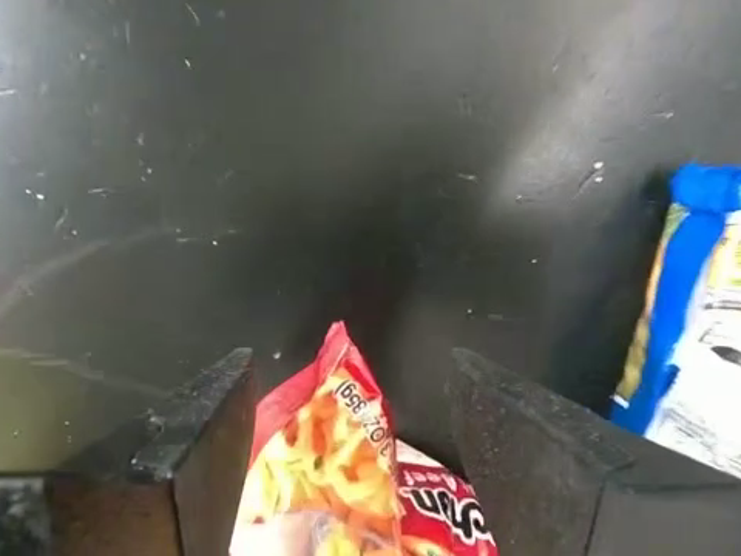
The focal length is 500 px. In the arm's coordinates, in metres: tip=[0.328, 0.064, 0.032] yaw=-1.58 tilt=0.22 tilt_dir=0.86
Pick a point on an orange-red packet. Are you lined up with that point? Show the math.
Orange-red packet: pixel (340, 462)
Where the gripper would land: (353, 370)
Offset right in the image: about -0.002 m
Offset up in the image: about -0.017 m
Image right, in the arm's axes = (cos(yaw), sin(yaw)) = (cos(-1.58), sin(-1.58)) = (-0.009, -1.000)
Image up, in the arm's axes = (-sin(yaw), cos(yaw)) = (1.000, -0.009)
Move = offset right * image right + offset up * image up = -0.002 * (-0.009, -1.000) + (-0.017) * (1.000, -0.009) = (-0.017, 0.002) m
Target = tip + move = (0.328, 0.064) + (-0.017, 0.002) = (0.311, 0.066) m
Length of the move = sqrt((-0.017)^2 + 0.002^2) = 0.017 m
Lined up (within 0.02 m)? 0.017 < 0.02, so yes
